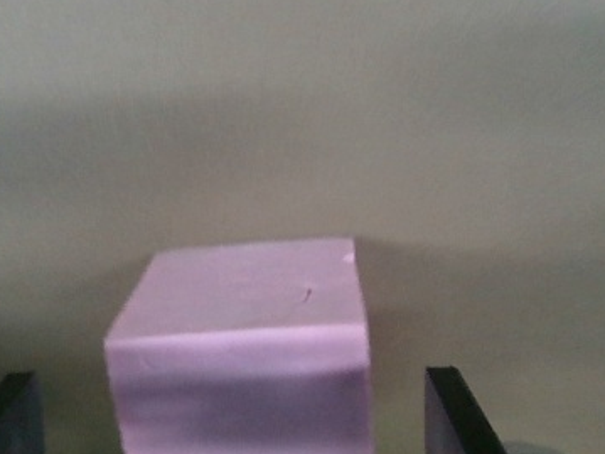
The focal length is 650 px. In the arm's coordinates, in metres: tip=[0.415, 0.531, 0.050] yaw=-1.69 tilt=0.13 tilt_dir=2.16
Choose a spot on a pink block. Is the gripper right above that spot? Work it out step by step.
Pink block: pixel (241, 409)
Going straight down, the gripper lands at: (235, 378)
Offset right in the picture ≈ 0.005 m
Offset up in the picture ≈ 0.004 m
Picture right, in the arm's axes = (cos(yaw), sin(yaw)) = (cos(-1.69), sin(-1.69)) = (-0.119, -0.993)
Picture up, in the arm's axes = (-sin(yaw), cos(yaw)) = (0.993, -0.119)
Move = offset right × picture right + offset up × picture up = 0.005 × (-0.119, -0.993) + 0.004 × (0.993, -0.119) = (0.003, -0.005) m
New position = tip + move = (0.415, 0.531) + (0.003, -0.005) = (0.418, 0.526) m
Length of the move = √(0.003² + (-0.005)²) = 0.006 m
Lined up (within 0.02 m)? 0.006 < 0.02, so yes
